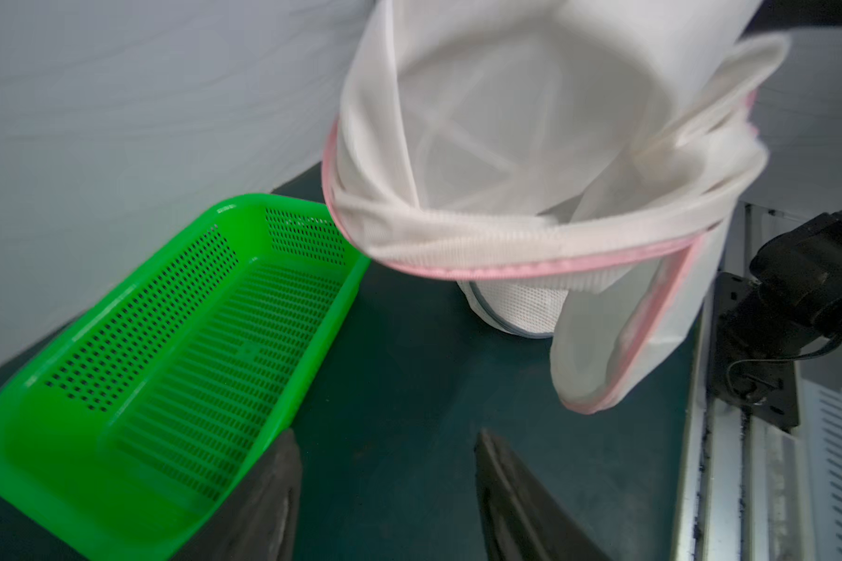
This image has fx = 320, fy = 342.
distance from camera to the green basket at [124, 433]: 13 in
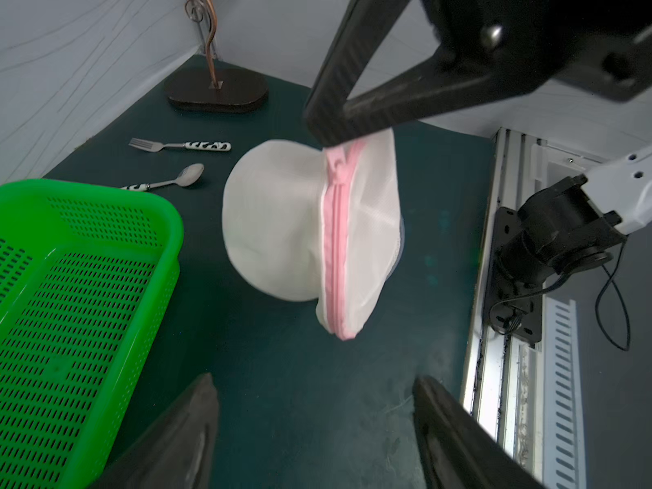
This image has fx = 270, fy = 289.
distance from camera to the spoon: 18 in
